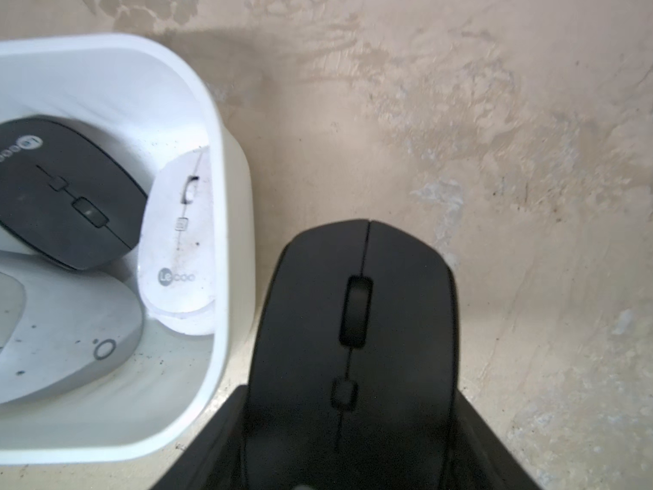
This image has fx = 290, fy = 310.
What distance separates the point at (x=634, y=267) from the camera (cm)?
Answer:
16.0 cm
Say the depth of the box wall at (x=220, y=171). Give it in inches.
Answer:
4.8 in
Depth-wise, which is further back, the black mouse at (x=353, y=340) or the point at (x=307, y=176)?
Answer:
the point at (x=307, y=176)
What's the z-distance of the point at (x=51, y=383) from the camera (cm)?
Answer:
16.0 cm
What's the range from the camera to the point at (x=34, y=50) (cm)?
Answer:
13.5 cm
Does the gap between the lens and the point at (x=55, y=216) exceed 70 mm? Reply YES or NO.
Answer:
YES
